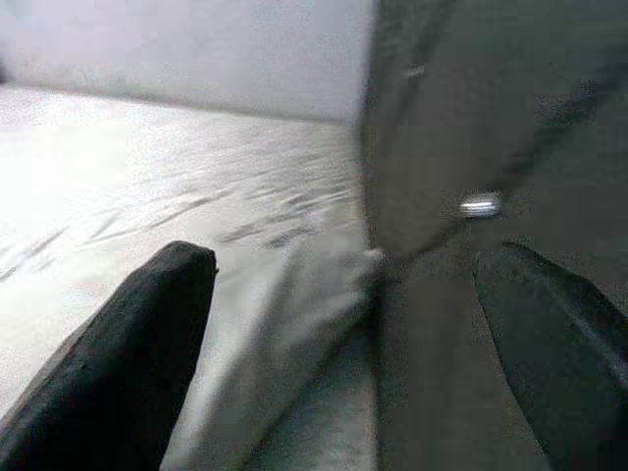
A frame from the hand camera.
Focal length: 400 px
When pixel (211, 426) and pixel (63, 223) are compared by distance to the camera, the closer is pixel (211, 426).
Of pixel (285, 350) and pixel (287, 178), the camera is farther from pixel (287, 178).
Of pixel (611, 333) and pixel (411, 86), the one with the larger depth is pixel (411, 86).
In this image, the depth of pixel (602, 418) is roughly 6.1 cm.
In the real scene, pixel (285, 350) and pixel (63, 223) are separated by 56.5 cm, point to point.
